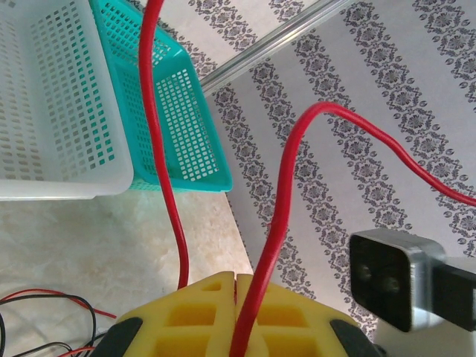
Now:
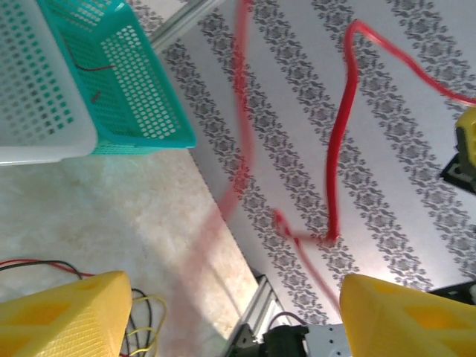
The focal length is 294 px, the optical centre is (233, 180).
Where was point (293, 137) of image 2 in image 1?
[333, 190]
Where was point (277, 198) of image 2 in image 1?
[310, 251]
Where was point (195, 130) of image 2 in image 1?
[233, 173]
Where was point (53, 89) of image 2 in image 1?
[102, 127]
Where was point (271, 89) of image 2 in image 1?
[315, 139]
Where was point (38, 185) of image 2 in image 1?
[72, 214]
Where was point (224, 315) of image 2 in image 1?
out of view
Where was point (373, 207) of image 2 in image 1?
hidden
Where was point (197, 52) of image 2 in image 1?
[245, 97]
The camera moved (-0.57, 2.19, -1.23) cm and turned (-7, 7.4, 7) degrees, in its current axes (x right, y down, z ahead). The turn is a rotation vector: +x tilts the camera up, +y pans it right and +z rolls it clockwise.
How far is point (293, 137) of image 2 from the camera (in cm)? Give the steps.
Same point in image 1: (333, 190)
Lens distortion: small
With the camera's turn undone = (333, 190) rotated by (7, -7.4, -7) degrees = (291, 145)
Shift in y = 145 − 137 = 8 px, too small to triangulate
Estimated depth ≈ 75.5 cm
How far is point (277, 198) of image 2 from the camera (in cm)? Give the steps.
Same point in image 1: (310, 251)
Lens distortion: small
With the camera's turn undone = (310, 251) rotated by (7, -7.4, -7) degrees = (275, 205)
Shift in y = 205 − 198 = 7 px, too small to triangulate
Estimated depth ≈ 78.8 cm
